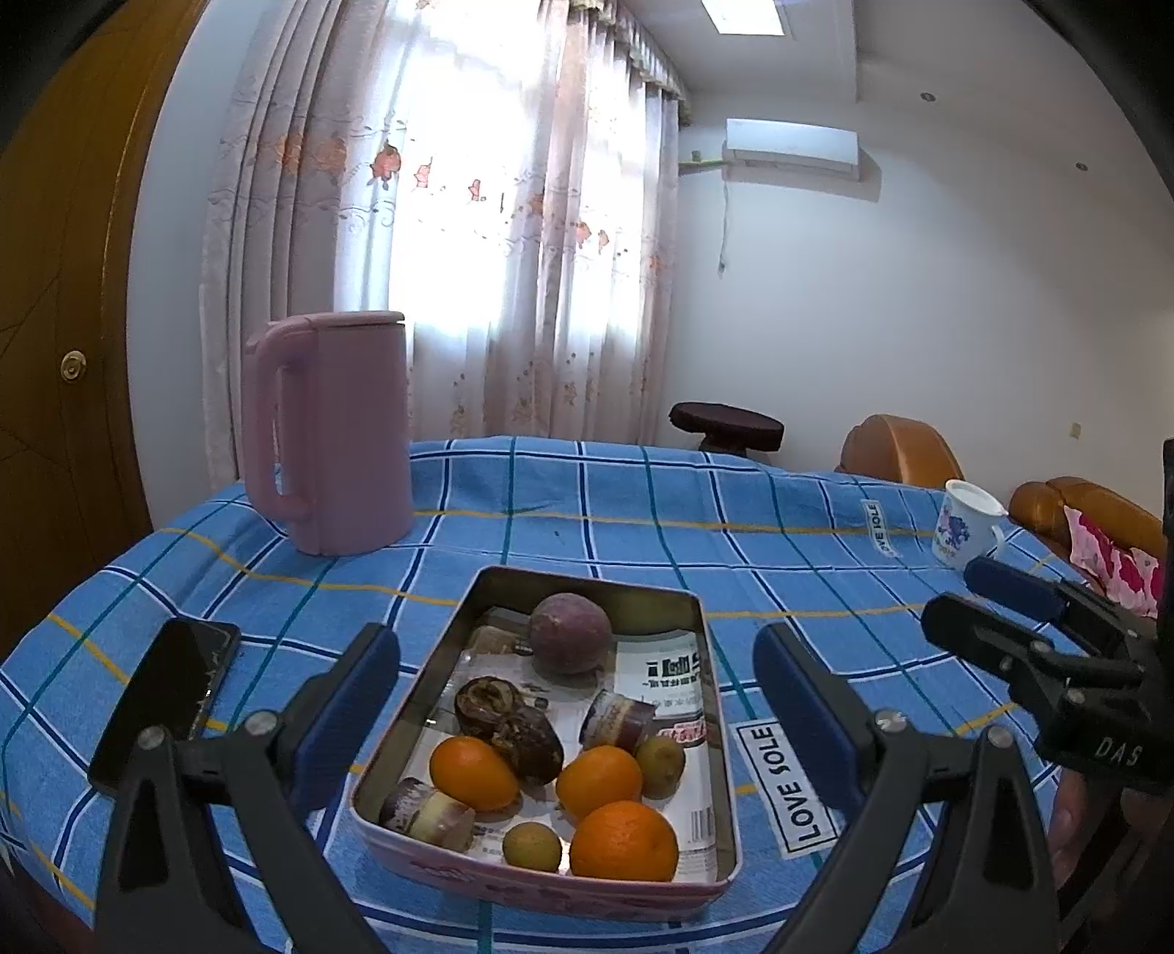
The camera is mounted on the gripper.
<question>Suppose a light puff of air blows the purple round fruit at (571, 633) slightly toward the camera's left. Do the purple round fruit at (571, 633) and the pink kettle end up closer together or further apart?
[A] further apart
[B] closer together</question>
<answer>B</answer>
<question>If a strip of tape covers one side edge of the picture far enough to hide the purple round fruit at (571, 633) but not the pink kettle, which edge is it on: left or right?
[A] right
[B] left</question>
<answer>A</answer>
